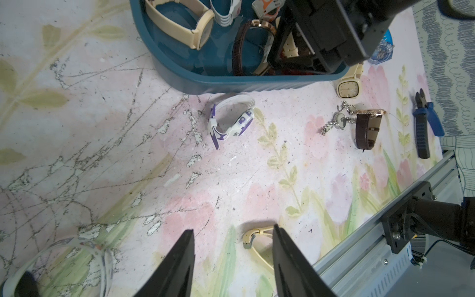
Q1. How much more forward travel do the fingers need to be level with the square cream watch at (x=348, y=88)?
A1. 224 millimeters.

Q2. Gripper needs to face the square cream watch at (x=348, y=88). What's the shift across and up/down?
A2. Right: 190 millimeters, then up: 41 millimeters.

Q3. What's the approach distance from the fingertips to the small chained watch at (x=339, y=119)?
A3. 209 millimeters.

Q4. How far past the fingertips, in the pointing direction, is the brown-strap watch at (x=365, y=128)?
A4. 200 millimeters.

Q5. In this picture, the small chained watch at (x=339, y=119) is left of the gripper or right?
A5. Right.

